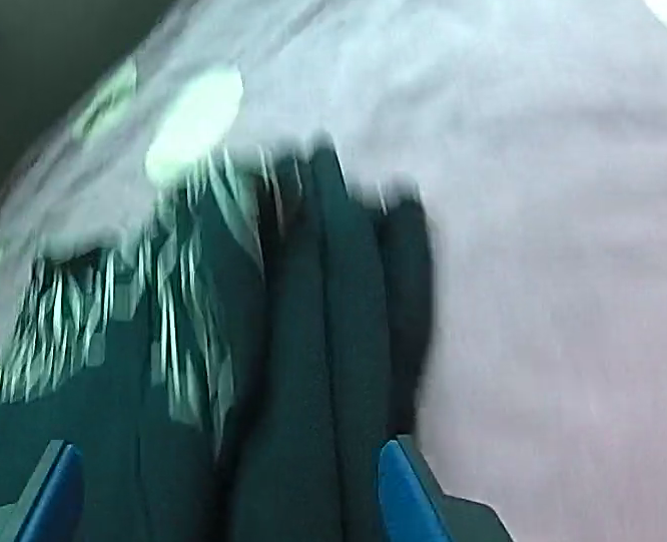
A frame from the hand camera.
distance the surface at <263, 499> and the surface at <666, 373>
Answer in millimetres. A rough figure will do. about 120 millimeters
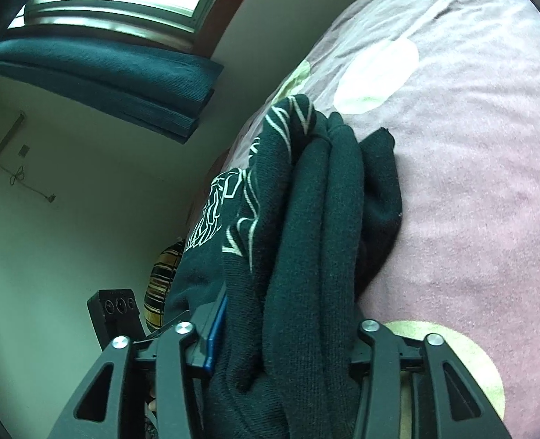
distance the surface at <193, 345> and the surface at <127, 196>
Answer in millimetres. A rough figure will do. about 1301 millimeters
